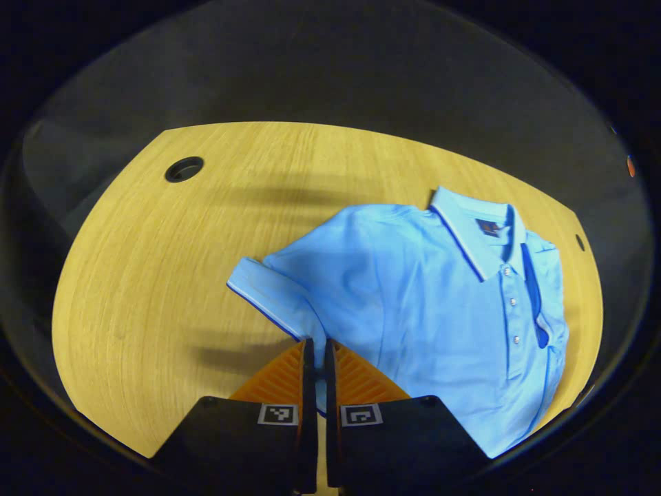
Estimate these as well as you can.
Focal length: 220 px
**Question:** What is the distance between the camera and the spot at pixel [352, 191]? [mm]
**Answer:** Approx. 227 mm

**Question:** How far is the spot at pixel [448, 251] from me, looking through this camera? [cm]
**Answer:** Approx. 19.8 cm

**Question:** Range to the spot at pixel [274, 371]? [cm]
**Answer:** Approx. 9.4 cm

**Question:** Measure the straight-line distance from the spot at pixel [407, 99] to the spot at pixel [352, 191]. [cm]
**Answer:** Approx. 18.6 cm

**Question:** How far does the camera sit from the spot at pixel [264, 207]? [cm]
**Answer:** Approx. 20.2 cm

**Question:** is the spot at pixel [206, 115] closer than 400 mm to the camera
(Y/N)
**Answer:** Y

